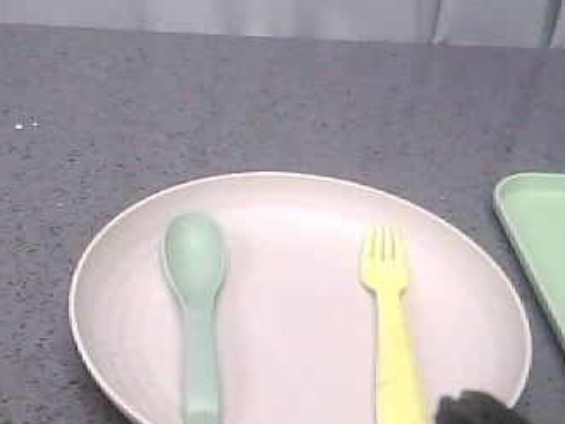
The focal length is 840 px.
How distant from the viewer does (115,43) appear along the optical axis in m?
0.716

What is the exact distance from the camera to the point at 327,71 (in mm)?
706

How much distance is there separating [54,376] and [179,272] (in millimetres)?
88

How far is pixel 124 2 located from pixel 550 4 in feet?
1.216

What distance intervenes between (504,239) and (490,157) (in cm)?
10.0

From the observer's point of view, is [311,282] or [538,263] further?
[538,263]

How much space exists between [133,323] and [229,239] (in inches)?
3.43

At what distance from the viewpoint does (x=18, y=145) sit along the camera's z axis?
56.7cm

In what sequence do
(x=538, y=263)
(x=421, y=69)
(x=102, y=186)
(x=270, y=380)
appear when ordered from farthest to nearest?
(x=421, y=69), (x=102, y=186), (x=538, y=263), (x=270, y=380)

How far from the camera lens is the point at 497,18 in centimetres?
76.2

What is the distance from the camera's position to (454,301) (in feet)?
1.499

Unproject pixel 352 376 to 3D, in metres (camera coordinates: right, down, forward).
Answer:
(0.035, 0.081, 0.416)

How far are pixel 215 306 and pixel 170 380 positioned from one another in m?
0.058

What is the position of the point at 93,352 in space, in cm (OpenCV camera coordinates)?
(-8.7, 6.5, 38.3)

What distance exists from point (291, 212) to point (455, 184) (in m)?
0.130

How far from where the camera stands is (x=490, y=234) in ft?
1.737

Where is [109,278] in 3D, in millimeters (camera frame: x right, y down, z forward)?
(-91, 35, 436)

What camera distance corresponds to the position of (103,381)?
1.170ft

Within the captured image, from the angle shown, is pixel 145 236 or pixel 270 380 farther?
pixel 145 236

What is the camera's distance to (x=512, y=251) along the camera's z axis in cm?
51.7

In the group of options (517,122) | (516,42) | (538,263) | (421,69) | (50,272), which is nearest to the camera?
(50,272)

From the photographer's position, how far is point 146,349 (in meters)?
0.415

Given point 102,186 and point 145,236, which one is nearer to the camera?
point 145,236
